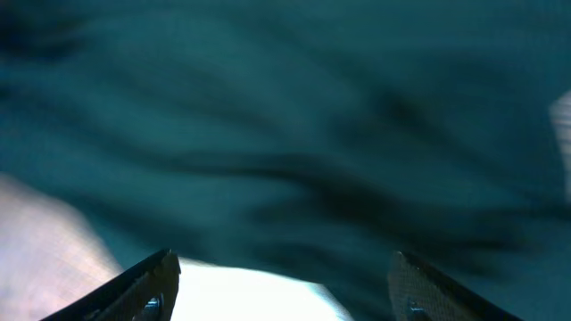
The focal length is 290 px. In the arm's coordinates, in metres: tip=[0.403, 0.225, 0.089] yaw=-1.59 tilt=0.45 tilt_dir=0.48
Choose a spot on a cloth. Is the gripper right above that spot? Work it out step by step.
Cloth: at (282, 137)
Where the gripper would land: (315, 209)
Gap right in the image ≈ -0.022 m
Gap up in the image ≈ 0.045 m
Image right, in the arm's axes = (cos(yaw), sin(yaw)) = (cos(-1.59), sin(-1.59)) = (-0.019, -1.000)
Image up, in the arm's axes = (-sin(yaw), cos(yaw)) = (1.000, -0.019)
Move = gap right × image right + gap up × image up = -0.022 × (-0.019, -1.000) + 0.045 × (1.000, -0.019) = (0.045, 0.021) m
New position = tip + move = (0.403, 0.225) + (0.045, 0.021) = (0.448, 0.246) m
Distance to move = √(0.045² + 0.021²) = 0.050 m
Lined up (within 0.02 m)? 0.050 ≥ 0.02, so no
